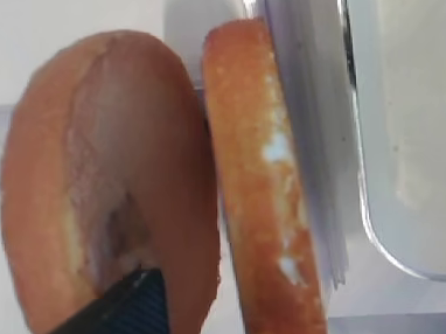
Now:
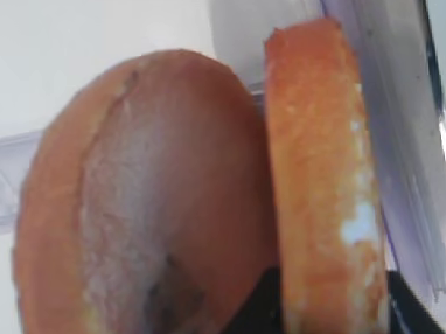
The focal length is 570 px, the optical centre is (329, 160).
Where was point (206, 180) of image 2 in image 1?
[157, 142]
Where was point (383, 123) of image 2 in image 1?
[304, 126]
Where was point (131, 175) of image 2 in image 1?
[105, 117]
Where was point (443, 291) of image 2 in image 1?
[341, 282]
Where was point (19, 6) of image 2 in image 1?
out of view
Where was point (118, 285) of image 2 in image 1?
[90, 199]
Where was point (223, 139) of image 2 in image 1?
[172, 115]
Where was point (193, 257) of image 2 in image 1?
[144, 199]
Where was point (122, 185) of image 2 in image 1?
[98, 122]
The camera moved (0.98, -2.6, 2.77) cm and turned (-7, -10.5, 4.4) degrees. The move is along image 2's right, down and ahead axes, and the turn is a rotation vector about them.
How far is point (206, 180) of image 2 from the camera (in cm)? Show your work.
Same point in image 1: (157, 142)
Lens distortion: small
Corrected for the turn = (157, 142) rotated by (7, 10.5, -4.4) degrees = (262, 83)
Shift in y = 83 − 180 = -97 px
Pixels from centre = 83 − 160 = -77 px
Depth = (focal length × move down − pixels from centre × move ahead) / shift = (570 × (-2.6) − (-77) × 2.77) / (-97) = (-1482 − (-213.29)) / (-97) = -1268.71 / (-97) = 13.1 cm
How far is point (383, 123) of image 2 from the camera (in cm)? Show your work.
Same point in image 1: (304, 126)
Lens distortion: small
Corrected for the turn = (304, 126) rotated by (7, 10.5, -4.4) degrees = (404, 53)
Shift in y = 53 − 123 = -70 px
Pixels from centre = 53 − 160 = -107 px
Depth = (focal length × move down − pixels from centre × move ahead) / shift = (570 × (-2.6) − (-107) × 2.77) / (-70) = (-1482 − (-296.39)) / (-70) = -1185.61 / (-70) = 16.9 cm
